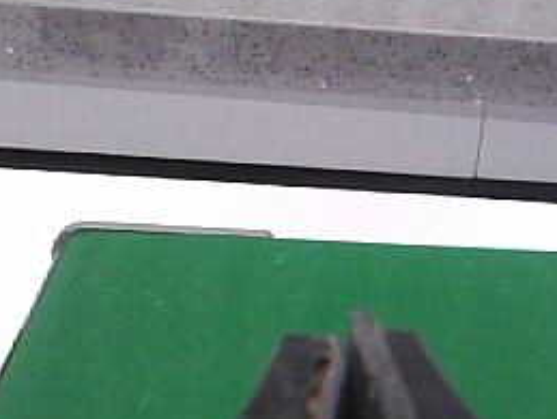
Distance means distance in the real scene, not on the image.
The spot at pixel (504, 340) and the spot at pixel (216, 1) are 298 mm apart.
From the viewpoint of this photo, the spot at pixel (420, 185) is 601 mm away.
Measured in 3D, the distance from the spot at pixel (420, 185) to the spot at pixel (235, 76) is 124 mm.
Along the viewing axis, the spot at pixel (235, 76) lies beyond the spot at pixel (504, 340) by 224 mm.
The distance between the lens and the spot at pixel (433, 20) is 564 mm.
